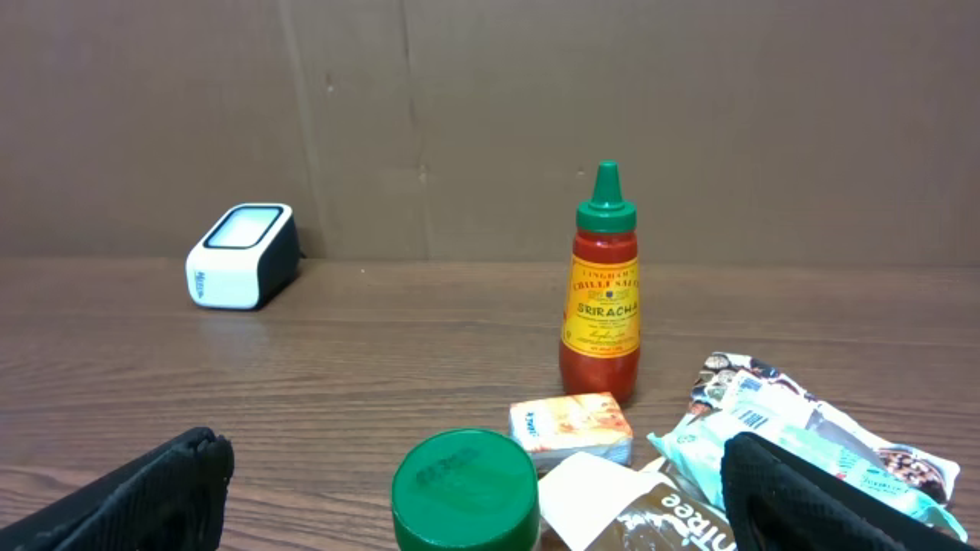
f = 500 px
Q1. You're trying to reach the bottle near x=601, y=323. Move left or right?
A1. Right.

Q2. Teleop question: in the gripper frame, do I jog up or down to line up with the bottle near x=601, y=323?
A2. Down.

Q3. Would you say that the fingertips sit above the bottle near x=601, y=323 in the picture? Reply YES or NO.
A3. NO.

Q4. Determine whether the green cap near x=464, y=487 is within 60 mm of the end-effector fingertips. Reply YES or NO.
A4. NO.

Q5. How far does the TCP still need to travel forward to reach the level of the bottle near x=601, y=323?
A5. 9.3 in.

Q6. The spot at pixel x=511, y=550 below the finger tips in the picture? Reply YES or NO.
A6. YES.

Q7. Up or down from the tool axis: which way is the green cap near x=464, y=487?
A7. Down.

